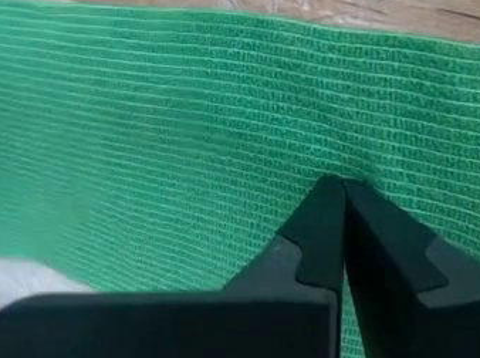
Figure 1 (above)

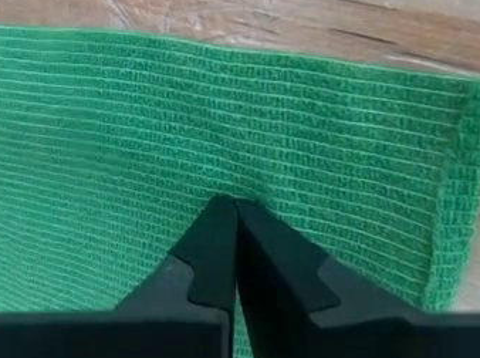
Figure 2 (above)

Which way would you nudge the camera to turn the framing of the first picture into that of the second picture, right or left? right
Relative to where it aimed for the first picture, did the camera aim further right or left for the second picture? right
